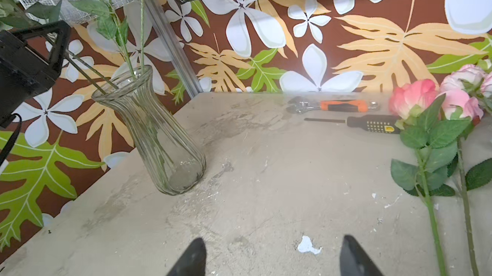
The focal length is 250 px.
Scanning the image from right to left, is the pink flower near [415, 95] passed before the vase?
Yes.
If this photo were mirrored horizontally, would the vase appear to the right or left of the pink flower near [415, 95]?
Right.
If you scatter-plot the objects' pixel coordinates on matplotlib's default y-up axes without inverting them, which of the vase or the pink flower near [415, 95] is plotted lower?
The pink flower.
